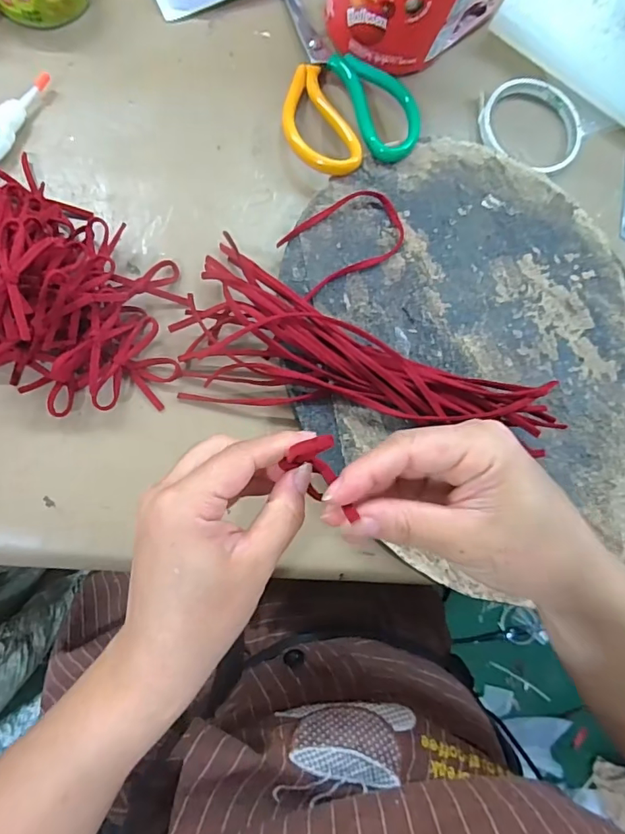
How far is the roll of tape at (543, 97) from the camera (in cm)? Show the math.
Edges: (477, 126), (583, 127)
True span ≈ 9.0 cm
Span in the image = √((583 - 477)² + (127 - 126)²) = 106 px
Focal length ≈ 480 px
Distance = focal length × true span / span in the image = 480 × 9.0 / 106 = 40.8 cm
